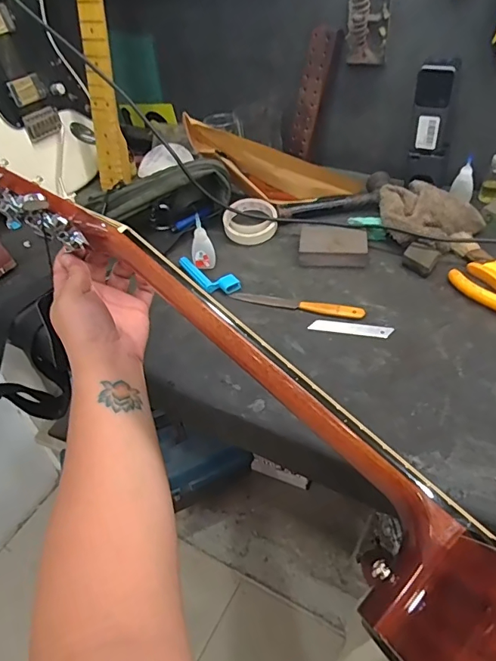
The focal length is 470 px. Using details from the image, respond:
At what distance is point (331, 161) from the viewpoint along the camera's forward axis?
2.861 ft

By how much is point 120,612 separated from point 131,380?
0.198 meters

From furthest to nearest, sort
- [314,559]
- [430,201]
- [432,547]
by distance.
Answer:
1. [314,559]
2. [430,201]
3. [432,547]

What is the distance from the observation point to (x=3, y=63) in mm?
880

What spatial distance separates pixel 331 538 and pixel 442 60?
0.987 meters

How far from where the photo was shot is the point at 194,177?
0.707 metres

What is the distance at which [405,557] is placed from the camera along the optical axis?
1.128 feet

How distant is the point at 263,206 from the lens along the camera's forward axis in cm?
78.8

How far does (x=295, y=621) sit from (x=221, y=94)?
3.676 ft

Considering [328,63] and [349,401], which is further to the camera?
[328,63]

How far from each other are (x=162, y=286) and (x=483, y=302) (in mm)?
431

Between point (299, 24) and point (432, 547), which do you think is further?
point (299, 24)

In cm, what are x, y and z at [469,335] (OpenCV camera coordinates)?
(27.4, 0.6, 57.7)

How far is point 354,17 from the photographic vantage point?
2.330ft

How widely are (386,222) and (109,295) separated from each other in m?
0.434

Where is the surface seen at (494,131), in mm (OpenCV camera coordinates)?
(384, -311, 730)

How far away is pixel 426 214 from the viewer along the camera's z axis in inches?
27.88

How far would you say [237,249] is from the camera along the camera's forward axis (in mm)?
752

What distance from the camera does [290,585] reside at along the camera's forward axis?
1.076m

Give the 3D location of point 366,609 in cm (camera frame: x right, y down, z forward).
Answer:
(8.6, 20.3, 34.1)

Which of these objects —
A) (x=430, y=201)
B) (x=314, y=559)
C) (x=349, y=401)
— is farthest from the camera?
(x=314, y=559)

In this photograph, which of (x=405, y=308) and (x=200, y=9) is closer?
(x=405, y=308)

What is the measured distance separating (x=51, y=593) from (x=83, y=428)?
0.411 ft
